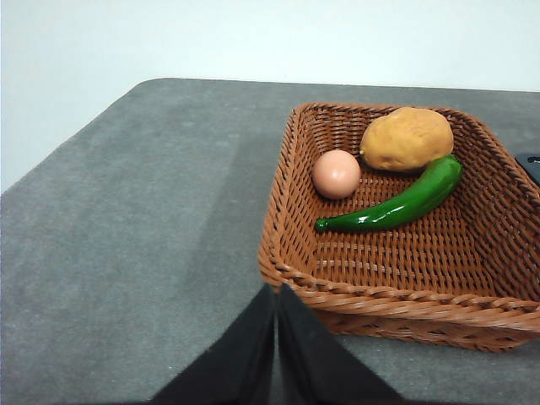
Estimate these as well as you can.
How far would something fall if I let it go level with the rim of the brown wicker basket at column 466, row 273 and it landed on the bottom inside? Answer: roughly 0.054 metres
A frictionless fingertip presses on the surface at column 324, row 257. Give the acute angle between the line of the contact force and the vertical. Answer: roughly 3 deg
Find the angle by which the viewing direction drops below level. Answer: roughly 33 deg
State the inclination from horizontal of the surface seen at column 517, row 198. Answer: roughly 67 deg
